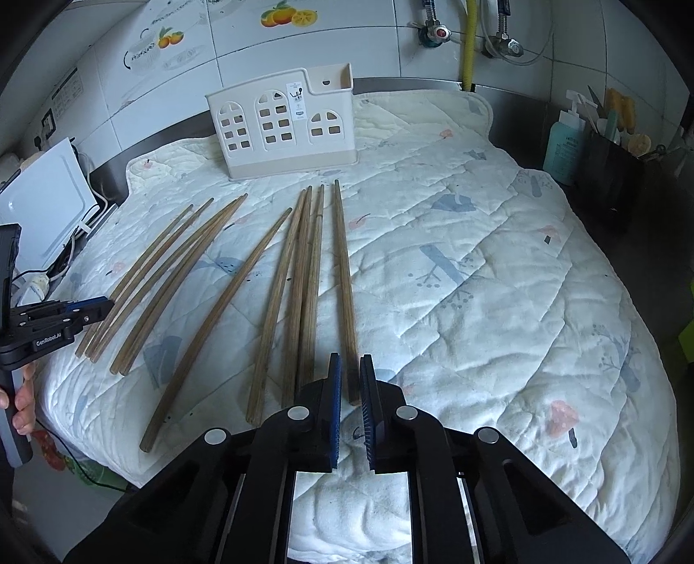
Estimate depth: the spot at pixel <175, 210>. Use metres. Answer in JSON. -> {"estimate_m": 0.310}
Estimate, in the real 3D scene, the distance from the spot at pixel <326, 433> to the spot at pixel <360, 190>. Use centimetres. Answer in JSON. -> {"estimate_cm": 25.1}
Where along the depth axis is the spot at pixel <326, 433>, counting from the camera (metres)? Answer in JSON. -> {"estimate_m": 0.068}
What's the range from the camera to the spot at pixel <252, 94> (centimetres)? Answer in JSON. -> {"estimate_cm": 24.4}
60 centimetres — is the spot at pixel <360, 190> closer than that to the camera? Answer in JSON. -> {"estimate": true}
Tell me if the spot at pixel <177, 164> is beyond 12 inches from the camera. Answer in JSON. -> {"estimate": true}
